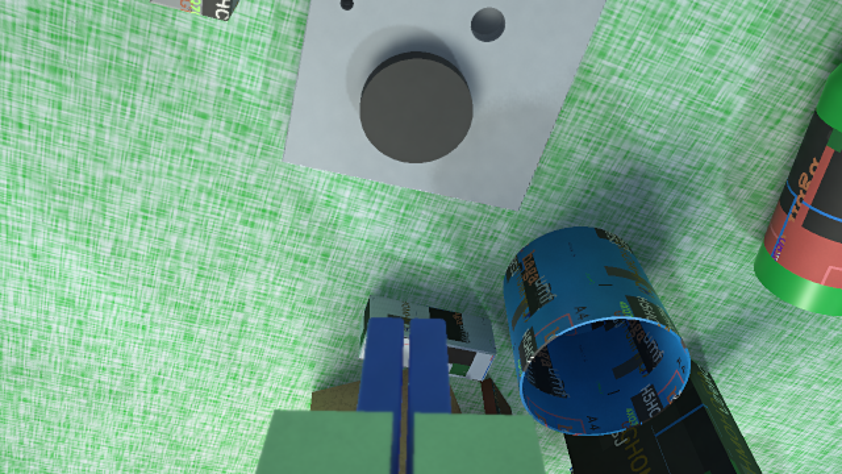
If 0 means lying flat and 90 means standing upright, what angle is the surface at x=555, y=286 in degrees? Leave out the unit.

88

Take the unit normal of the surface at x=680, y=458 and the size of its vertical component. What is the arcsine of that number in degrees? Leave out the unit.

0

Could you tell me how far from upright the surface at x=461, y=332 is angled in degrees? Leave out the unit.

0

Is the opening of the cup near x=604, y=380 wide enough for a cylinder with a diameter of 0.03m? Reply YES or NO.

YES

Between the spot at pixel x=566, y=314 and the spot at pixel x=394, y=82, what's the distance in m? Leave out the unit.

0.12

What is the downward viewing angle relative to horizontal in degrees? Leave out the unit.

55

